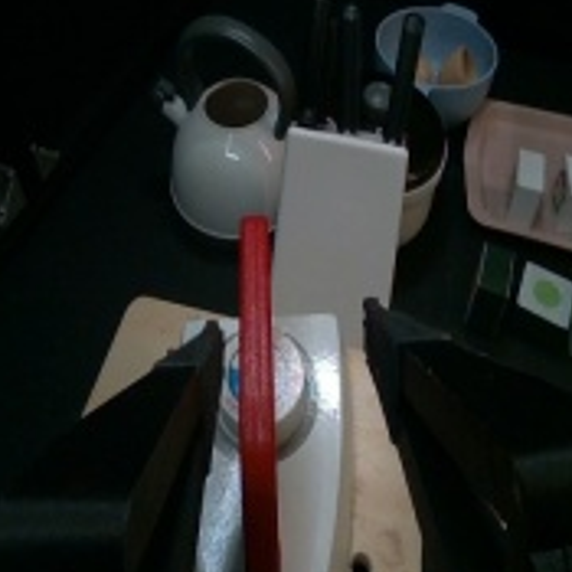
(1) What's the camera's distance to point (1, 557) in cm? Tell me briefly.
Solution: Roughly 7.0 cm.
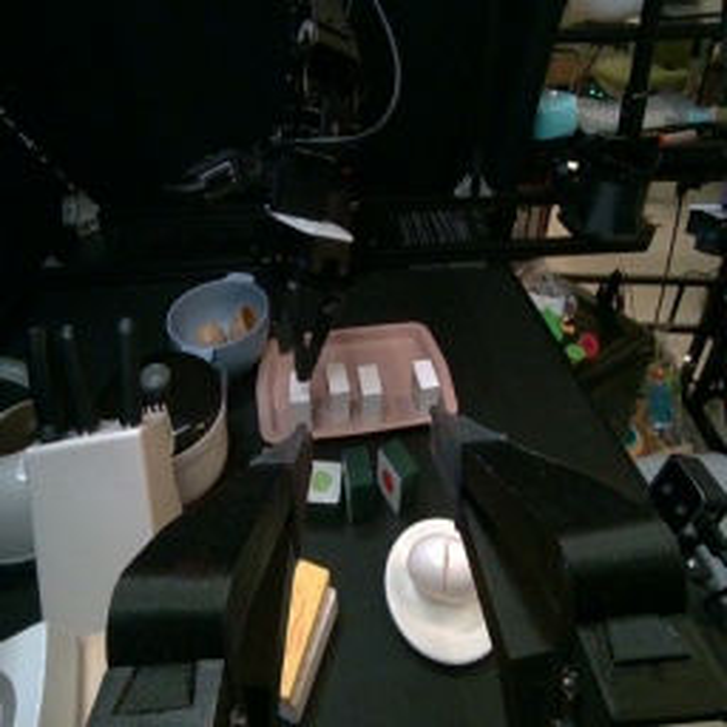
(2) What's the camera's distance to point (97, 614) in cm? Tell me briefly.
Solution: Roughly 27.1 cm.
